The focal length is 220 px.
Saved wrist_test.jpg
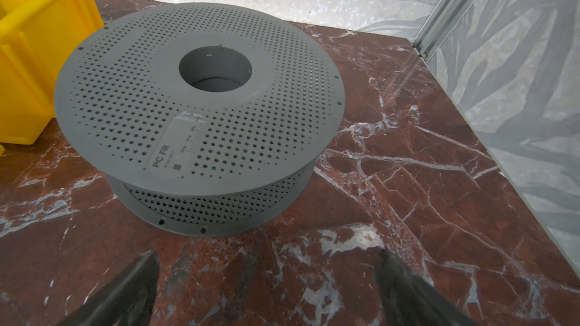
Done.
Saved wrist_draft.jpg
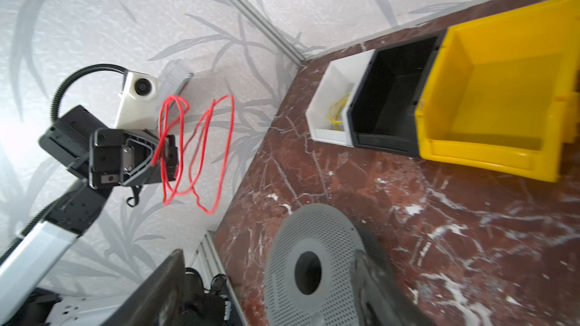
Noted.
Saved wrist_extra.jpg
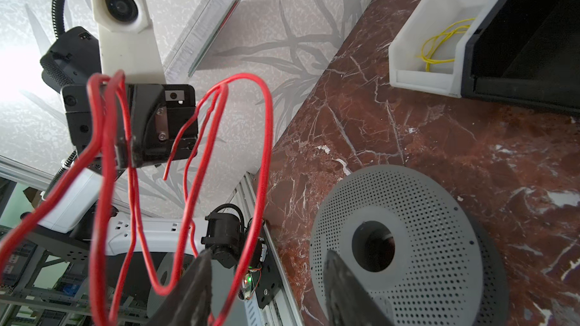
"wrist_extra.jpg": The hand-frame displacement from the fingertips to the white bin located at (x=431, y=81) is 25.9 cm right, 0.8 cm up and 26.5 cm forward.
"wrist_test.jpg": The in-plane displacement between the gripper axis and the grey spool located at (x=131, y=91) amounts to 8.4 cm left and 4.8 cm up.
